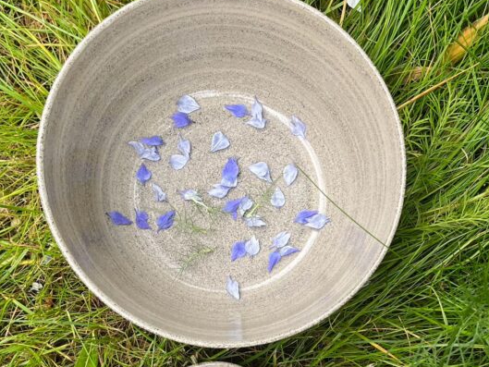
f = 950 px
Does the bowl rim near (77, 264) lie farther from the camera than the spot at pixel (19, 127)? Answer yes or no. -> No.
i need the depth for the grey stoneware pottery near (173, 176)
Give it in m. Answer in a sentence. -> The camera sees the grey stoneware pottery near (173, 176) at a depth of 0.662 metres.
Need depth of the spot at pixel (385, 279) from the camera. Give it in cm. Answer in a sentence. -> Along the camera's viewing axis, the spot at pixel (385, 279) is 67.8 centimetres out.
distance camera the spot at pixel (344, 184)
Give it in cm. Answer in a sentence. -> In camera coordinates, the spot at pixel (344, 184) has a depth of 66.5 centimetres.
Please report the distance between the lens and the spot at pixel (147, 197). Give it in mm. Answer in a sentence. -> The z-distance from the camera to the spot at pixel (147, 197) is 662 millimetres.
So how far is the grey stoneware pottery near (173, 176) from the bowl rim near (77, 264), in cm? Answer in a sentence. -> A straight line from the grey stoneware pottery near (173, 176) to the bowl rim near (77, 264) would be 10.8 centimetres long.
